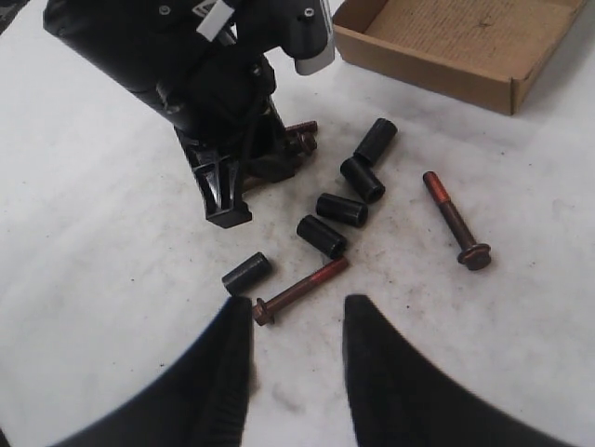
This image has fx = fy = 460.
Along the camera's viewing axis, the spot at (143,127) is 0.45 metres out.
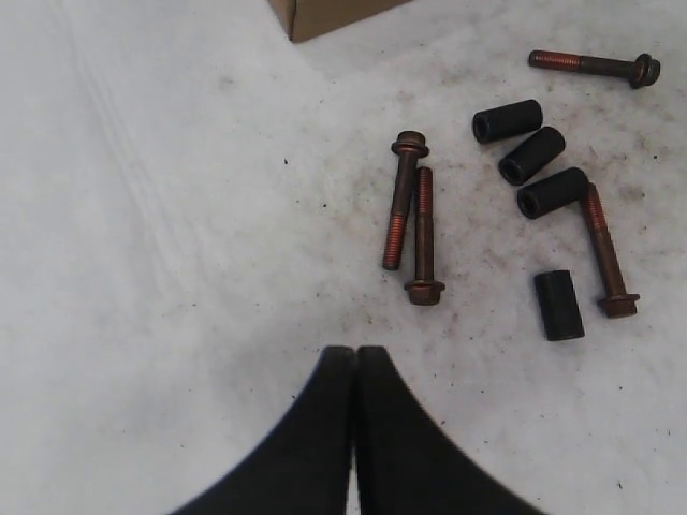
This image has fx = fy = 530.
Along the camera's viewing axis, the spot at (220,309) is 0.26 metres out.
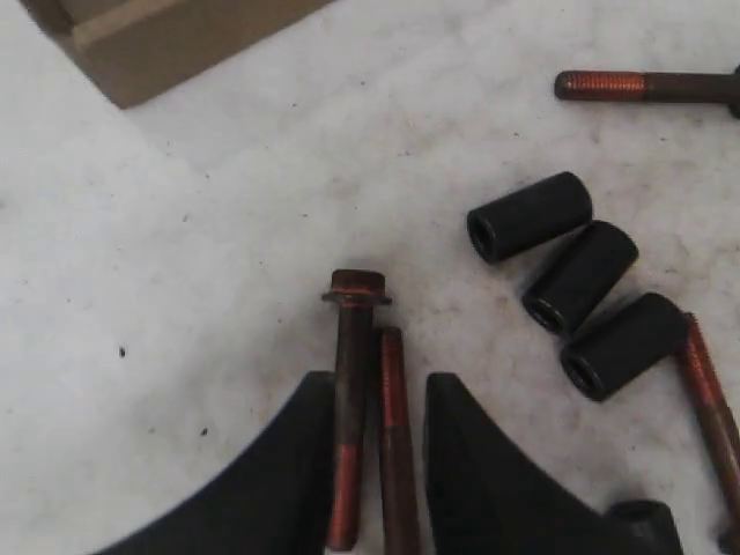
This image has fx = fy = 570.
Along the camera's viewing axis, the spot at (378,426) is 0.15 metres out.
